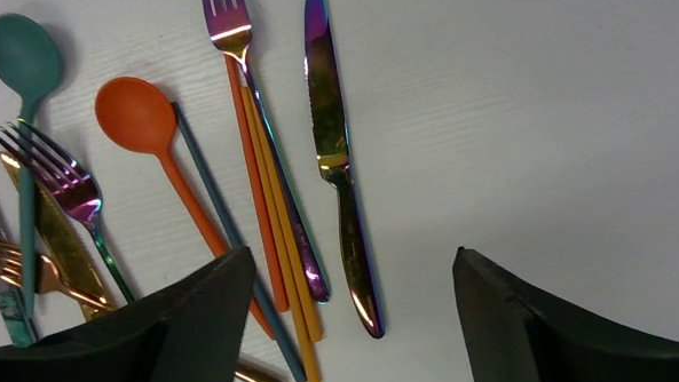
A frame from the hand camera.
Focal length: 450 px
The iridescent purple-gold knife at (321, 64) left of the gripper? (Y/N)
Y
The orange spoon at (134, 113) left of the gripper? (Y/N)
Y
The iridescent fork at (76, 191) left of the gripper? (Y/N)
Y
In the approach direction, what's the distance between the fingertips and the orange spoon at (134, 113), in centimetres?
11.7
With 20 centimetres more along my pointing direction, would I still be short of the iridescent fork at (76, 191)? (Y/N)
N
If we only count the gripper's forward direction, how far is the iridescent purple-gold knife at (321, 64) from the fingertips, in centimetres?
13.8
